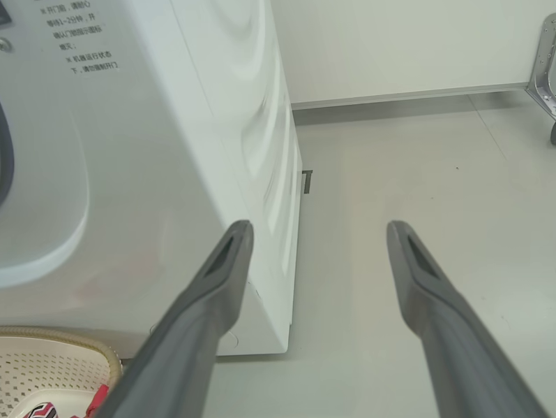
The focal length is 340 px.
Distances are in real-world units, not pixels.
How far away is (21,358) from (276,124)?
1.641 feet

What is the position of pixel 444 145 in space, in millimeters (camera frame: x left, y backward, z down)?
(-397, -814, -155)

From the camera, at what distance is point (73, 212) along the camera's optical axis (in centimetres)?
32.9

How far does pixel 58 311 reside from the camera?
0.423 m

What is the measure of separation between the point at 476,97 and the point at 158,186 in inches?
38.29

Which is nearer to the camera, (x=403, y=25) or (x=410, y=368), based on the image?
(x=410, y=368)

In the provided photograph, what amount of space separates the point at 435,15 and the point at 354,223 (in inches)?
19.39

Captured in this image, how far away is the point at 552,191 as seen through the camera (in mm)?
643

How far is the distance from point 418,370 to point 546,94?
2.463 ft

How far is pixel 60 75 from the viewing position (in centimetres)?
21.9

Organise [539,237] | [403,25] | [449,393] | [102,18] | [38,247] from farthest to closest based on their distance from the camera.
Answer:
[403,25] > [539,237] > [38,247] > [102,18] > [449,393]

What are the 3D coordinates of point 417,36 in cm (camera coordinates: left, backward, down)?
(-31.3, -77.4, -39.2)

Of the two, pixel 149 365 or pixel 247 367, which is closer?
pixel 149 365

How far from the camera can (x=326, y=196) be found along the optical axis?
2.506ft

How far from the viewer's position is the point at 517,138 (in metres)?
0.776

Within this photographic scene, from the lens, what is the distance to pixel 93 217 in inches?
11.98

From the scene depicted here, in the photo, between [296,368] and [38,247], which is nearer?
[38,247]

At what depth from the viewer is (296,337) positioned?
0.534 m

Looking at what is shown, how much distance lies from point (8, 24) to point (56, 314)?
337 mm

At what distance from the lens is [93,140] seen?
9.80 inches

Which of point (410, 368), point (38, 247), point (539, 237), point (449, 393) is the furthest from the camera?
point (539, 237)

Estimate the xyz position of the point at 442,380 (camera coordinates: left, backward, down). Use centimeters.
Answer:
(-3.3, -6.5, 3.5)

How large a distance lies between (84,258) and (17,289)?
0.377 ft
